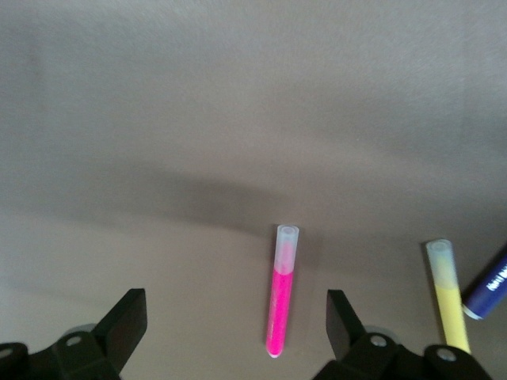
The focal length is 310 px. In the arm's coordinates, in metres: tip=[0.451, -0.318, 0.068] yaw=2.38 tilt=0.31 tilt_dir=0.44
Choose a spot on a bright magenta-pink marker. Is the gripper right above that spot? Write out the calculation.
Bright magenta-pink marker: pixel (287, 233)
Going straight down, the gripper lands at: (251, 245)
Error right in the picture ≈ 0.026 m
Error up in the picture ≈ 0.014 m
Picture right, in the arm's axes = (cos(yaw), sin(yaw)) = (cos(2.38), sin(2.38)) = (-0.724, 0.690)
Picture up, in the arm's axes = (-sin(yaw), cos(yaw)) = (-0.690, -0.724)
Move = error right * picture right + error up * picture up = 0.026 * (-0.724, 0.690) + 0.014 * (-0.690, -0.724) = (-0.028, 0.008) m
Goal = tip + move = (0.451, -0.318) + (-0.028, 0.008) = (0.423, -0.310) m
Distance to move = sqrt((-0.028)^2 + 0.008^2) = 0.029 m
Lined up (within 0.02 m)? 0.029 >= 0.02, so no
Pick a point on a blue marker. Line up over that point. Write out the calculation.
Blue marker: pixel (488, 293)
Going straight down, the gripper lands at: (251, 245)
Error right in the picture ≈ 0.164 m
Error up in the picture ≈ -0.024 m
Picture right, in the arm's axes = (cos(yaw), sin(yaw)) = (cos(2.38), sin(2.38)) = (-0.724, 0.690)
Picture up, in the arm's axes = (-sin(yaw), cos(yaw)) = (-0.690, -0.724)
Move = error right * picture right + error up * picture up = 0.164 * (-0.724, 0.690) + (-0.024) * (-0.690, -0.724) = (-0.102, 0.131) m
Goal = tip + move = (0.451, -0.318) + (-0.102, 0.131) = (0.349, -0.187) m
Distance to move = sqrt((-0.102)^2 + 0.131^2) = 0.166 m
Already lined up (within 0.02 m)? 0.166 >= 0.02, so no
